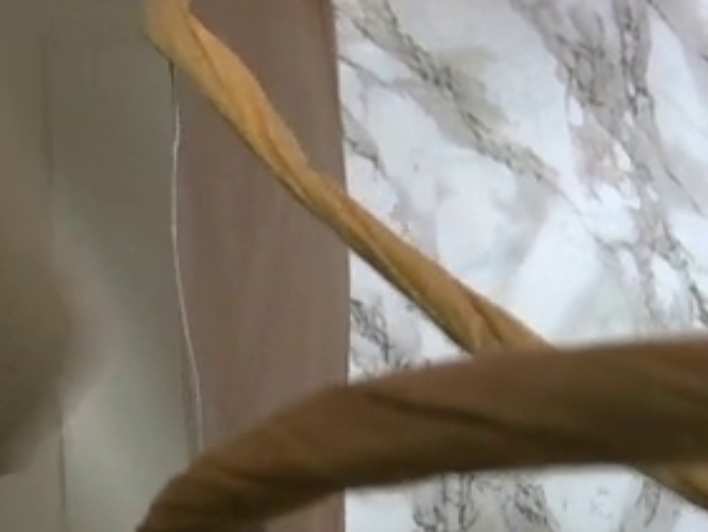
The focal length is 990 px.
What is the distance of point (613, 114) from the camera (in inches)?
18.23

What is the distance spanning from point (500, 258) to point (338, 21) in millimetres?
123

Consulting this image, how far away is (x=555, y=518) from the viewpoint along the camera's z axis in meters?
0.461

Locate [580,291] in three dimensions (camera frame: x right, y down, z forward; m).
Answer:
(0.101, 0.012, 0.461)

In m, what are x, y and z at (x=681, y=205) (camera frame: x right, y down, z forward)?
(0.149, -0.026, 0.474)

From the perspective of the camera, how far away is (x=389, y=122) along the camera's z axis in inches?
17.02

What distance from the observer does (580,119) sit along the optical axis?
458mm

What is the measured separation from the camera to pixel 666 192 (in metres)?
0.472

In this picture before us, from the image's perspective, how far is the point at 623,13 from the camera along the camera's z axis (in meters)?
0.463

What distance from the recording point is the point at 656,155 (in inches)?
18.49

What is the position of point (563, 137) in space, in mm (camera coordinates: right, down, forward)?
(91, -55, 456)

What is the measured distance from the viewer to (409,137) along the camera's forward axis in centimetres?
43.5

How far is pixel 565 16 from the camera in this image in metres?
0.455

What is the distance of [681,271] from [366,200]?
156mm

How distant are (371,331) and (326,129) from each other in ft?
0.288
